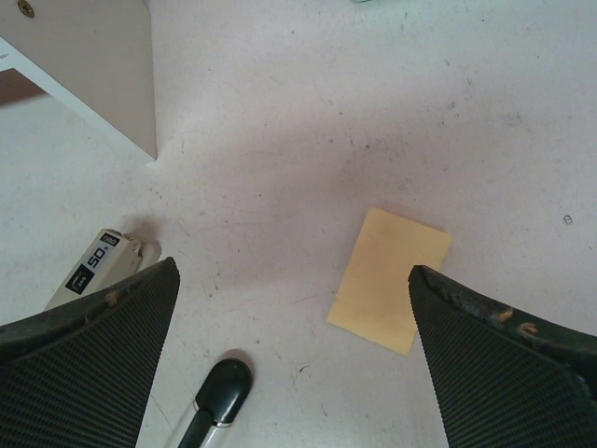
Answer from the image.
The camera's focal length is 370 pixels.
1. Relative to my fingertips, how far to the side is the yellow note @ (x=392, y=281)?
From here, 5.8cm to the right.
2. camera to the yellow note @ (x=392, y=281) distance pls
Roughly 22.0cm from the viewpoint.
